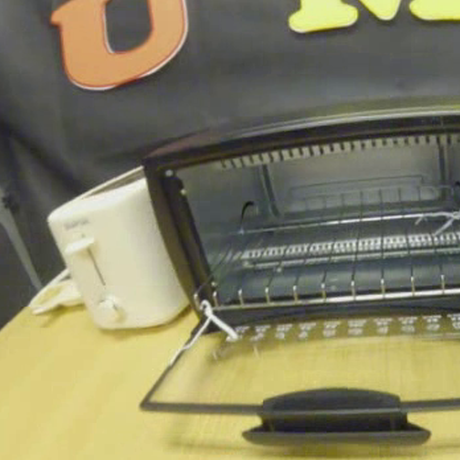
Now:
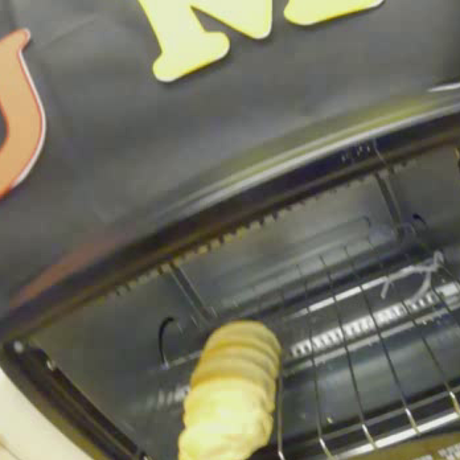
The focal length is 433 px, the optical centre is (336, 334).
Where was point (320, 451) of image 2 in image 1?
[342, 298]
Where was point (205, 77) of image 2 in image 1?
[330, 37]
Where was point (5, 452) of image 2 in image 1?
[89, 262]
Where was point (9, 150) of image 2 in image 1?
[147, 49]
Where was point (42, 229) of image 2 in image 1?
[150, 120]
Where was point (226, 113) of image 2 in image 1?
[340, 70]
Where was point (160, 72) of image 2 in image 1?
[294, 23]
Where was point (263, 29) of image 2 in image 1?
[389, 13]
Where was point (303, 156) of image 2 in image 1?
[401, 115]
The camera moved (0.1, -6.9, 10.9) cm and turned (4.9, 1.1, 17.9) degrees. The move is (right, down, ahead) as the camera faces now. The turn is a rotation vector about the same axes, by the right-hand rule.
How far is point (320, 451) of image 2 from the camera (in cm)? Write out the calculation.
In image 1: (342, 298)
Lens distortion: too large to triangulate
Depth by eye ≈ 20.7 cm
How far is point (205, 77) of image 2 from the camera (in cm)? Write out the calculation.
In image 1: (330, 37)
Lens distortion: too large to triangulate
Depth by eye ≈ 45.8 cm
